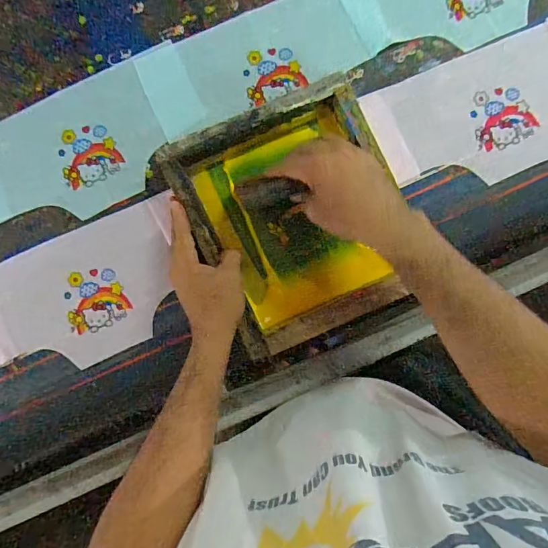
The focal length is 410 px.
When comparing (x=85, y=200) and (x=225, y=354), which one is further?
(x=85, y=200)

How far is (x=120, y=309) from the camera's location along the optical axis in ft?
1.697

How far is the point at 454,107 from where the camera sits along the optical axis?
1.708ft

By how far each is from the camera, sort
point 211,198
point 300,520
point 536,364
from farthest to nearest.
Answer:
1. point 211,198
2. point 536,364
3. point 300,520

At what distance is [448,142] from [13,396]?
63.9 cm

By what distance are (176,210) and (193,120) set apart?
0.462 ft

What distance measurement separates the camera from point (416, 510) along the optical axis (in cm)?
26.6

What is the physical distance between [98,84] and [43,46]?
8.6 centimetres

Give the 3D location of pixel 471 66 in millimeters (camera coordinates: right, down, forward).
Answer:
(251, -265, 518)

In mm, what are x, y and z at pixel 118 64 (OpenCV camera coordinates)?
(-204, -275, 534)

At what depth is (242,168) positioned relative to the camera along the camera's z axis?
1.688 ft

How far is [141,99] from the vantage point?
0.532m

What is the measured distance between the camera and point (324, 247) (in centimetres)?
52.0

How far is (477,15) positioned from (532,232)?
285 mm

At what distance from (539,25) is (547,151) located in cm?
16.3

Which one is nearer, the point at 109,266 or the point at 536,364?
the point at 536,364

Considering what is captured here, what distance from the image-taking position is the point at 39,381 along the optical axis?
0.517 metres

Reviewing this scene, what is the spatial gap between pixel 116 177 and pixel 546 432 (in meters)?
0.542

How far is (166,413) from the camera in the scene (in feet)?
1.346

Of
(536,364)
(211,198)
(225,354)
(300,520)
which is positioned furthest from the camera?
(211,198)

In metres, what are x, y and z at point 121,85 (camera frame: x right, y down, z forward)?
(-0.200, -0.246, 0.533)

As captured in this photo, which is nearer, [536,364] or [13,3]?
[536,364]

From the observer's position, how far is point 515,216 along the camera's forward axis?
50.7 centimetres
